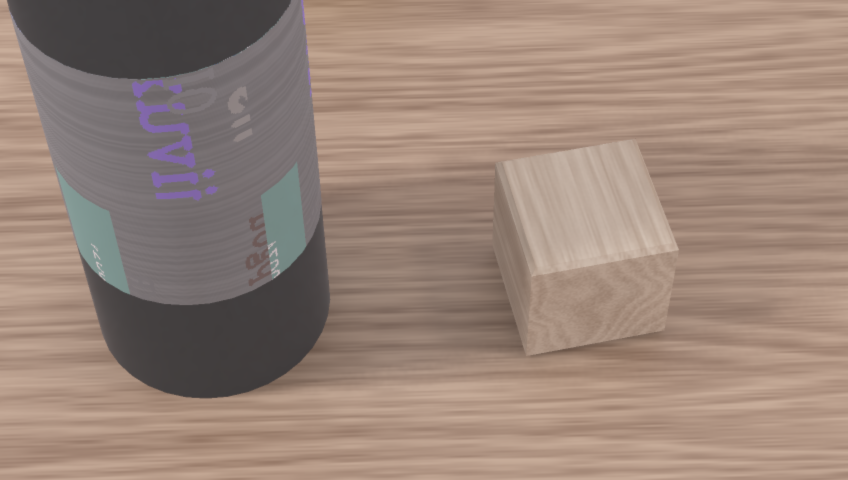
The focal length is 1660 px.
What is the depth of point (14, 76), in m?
0.482
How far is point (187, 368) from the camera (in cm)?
40.3
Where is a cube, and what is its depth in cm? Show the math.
Pixel: (582, 246)
Endpoints: (567, 150), (602, 341)
Size in pixels = sqrt((602 - 567)^2 + (341 - 150)^2) = 194 px
Physical size: about 4.9 cm
Depth = focal length * physical size / size in pixels = 1660 * 4.9 / 194 = 41.9 cm
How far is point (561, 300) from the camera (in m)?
0.402
